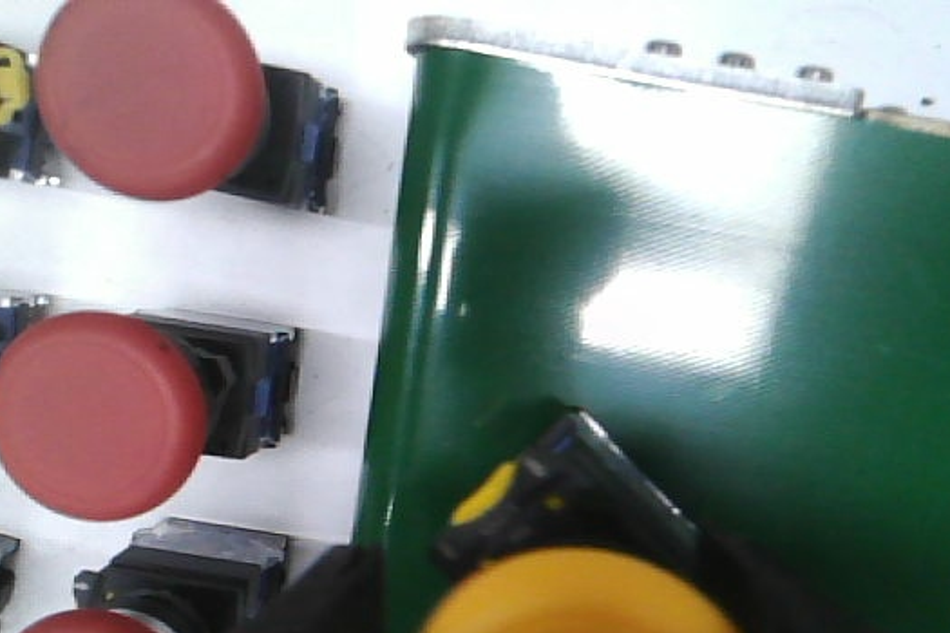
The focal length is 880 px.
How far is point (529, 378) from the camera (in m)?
0.163
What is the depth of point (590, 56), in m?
0.155
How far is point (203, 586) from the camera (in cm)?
19.9
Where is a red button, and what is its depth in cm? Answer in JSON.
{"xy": [151, 85], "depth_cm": 15.1}
